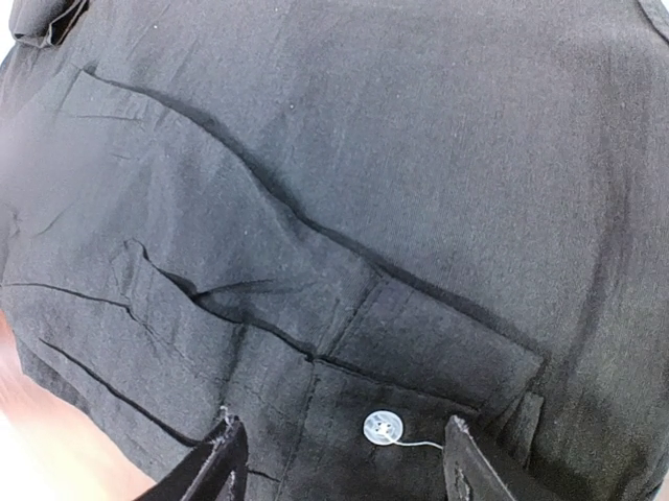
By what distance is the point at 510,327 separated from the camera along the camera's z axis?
0.09 meters

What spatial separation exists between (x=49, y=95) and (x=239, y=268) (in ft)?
0.85

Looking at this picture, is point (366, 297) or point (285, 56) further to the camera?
point (285, 56)

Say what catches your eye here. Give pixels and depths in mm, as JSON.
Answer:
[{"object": "white button", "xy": [383, 426], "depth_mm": 96}, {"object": "sleeve cuff", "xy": [440, 360], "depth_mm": 95}]

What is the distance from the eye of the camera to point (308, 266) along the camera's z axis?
11.1cm

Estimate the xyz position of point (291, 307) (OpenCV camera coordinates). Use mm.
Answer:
(-16, 19, 112)

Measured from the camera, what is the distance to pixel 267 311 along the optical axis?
0.375 feet

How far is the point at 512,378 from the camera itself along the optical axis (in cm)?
8.7

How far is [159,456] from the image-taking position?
120 mm

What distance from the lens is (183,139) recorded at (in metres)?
0.14

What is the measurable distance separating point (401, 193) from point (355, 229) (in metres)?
0.02

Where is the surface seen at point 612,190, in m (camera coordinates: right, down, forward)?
(0.084, -0.018, 0.086)

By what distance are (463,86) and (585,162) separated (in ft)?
0.15

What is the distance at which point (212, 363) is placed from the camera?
117 millimetres

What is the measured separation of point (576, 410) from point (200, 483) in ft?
0.33

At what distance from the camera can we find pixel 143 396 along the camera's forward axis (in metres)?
0.12

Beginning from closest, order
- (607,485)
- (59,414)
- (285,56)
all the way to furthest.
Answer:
(607,485)
(285,56)
(59,414)
